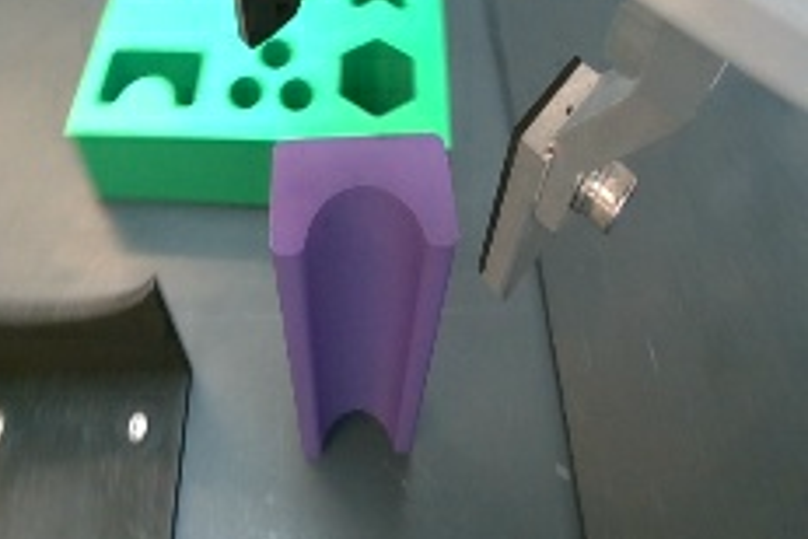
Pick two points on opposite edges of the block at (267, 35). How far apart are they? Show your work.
True size ≈ 22.7 cm
Opposite edges: (98, 32), (440, 40)
Size in the image = sqrt((440 - 98)^2 + (40 - 32)^2) = 342 px
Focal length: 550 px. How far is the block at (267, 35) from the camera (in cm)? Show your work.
Distance = focal length * true size / size in the image = 550 * 22.7 / 342 = 36.5 cm
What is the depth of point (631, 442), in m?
0.26
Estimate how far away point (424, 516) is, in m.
0.28
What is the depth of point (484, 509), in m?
0.28
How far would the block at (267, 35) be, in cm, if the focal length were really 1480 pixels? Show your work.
Distance = focal length * true size / size in the image = 1480 * 22.7 / 342 = 98.2 cm
